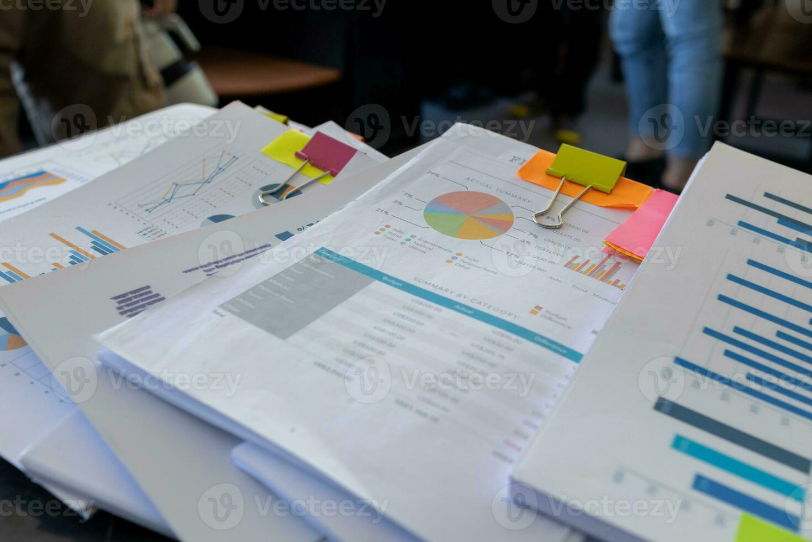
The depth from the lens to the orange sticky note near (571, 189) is 51.0 cm.
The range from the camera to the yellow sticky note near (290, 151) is 56.2 cm.
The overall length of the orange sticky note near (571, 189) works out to 7.0 cm.
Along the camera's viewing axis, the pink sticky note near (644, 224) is 48.0 cm out.
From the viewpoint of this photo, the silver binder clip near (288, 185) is 54.1 cm away.
